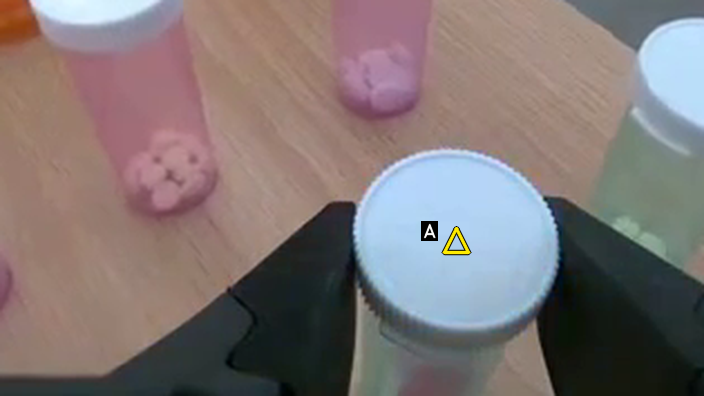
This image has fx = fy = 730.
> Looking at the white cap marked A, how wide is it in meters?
0.025
